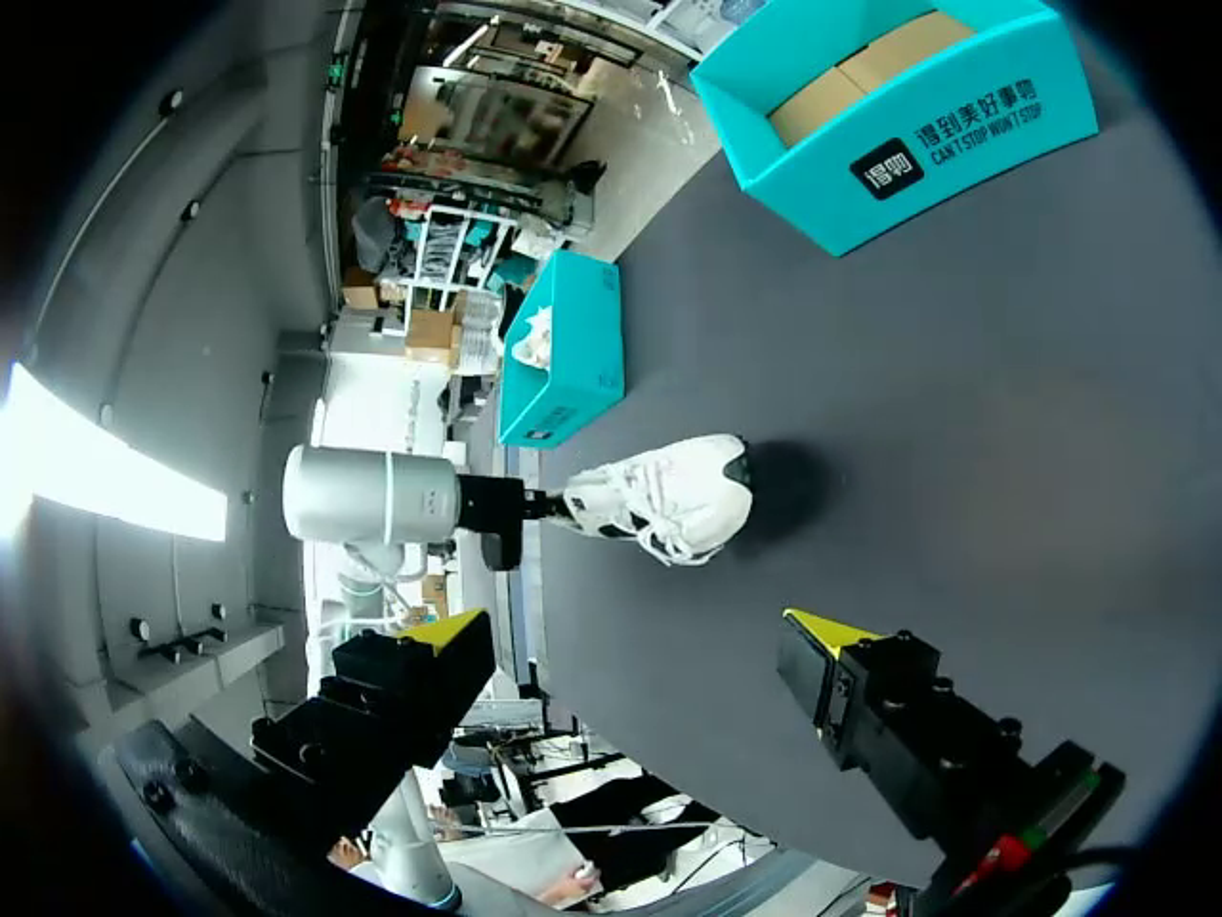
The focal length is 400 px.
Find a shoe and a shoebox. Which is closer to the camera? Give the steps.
Shoe: at (676, 497), depth ≈ 33.9 cm
Shoebox: at (554, 402), depth ≈ 69.2 cm
Compare the depths: 33.9 < 69.2
Closer: shoe
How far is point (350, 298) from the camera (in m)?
3.623
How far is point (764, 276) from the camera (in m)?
0.421
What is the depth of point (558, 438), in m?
0.899
